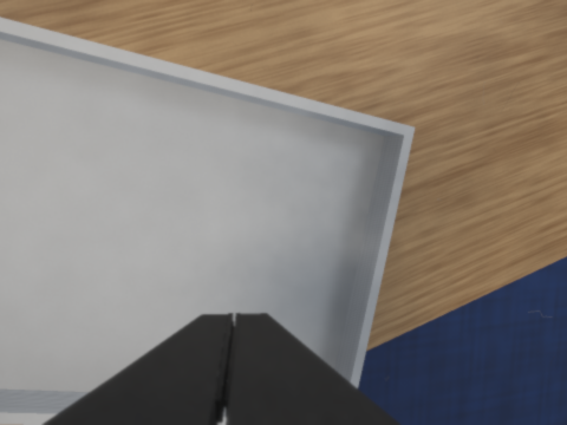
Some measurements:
the tray at 121,214 depth estimate: 206 mm
point-to-point distance point 497,327–the tray at 121,214: 228 mm
farther from viewpoint point 483,391 vs point 253,164: point 483,391
farther from lens, point 497,327 or point 109,190: point 497,327
real distance point 132,84 to point 109,190: 47 mm
